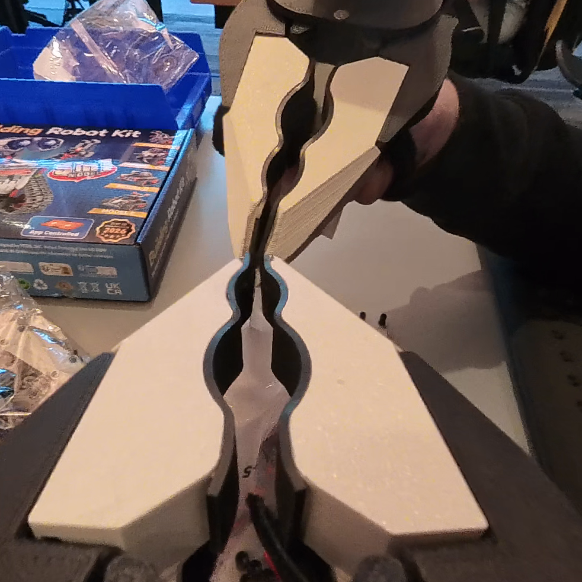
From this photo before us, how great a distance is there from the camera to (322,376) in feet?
0.293

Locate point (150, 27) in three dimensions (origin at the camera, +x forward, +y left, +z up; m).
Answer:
(0.624, 0.183, 0.337)

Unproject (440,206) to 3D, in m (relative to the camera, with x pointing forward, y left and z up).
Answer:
(0.327, -0.097, 0.054)

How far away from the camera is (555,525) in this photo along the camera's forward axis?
2.58 inches

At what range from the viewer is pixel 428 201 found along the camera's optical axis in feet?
1.064

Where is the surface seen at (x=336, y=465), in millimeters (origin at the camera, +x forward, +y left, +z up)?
(72, -7, -27)

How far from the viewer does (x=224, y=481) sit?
2.72 inches

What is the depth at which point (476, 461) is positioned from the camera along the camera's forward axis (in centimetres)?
7.4

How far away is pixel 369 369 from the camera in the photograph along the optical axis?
9.1 centimetres

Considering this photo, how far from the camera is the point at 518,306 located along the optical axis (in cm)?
39.7

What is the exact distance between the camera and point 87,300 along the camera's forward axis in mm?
399

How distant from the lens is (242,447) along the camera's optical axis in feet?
0.995
